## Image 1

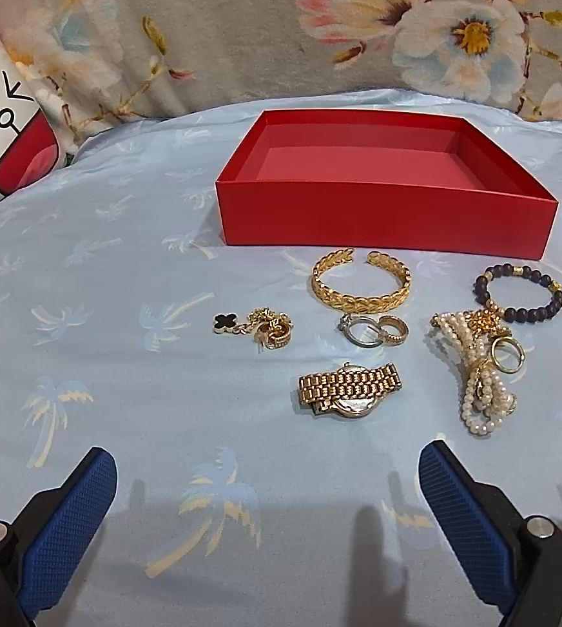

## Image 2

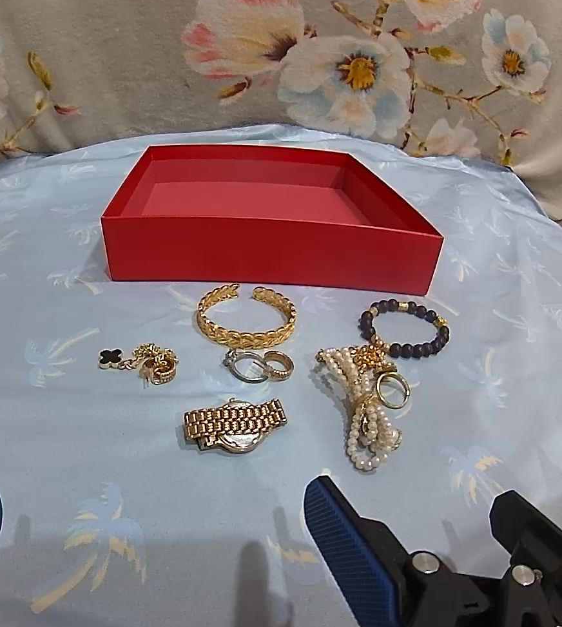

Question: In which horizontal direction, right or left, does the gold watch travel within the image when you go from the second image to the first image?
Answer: Right.

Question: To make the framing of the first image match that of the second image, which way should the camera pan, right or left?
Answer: Right.

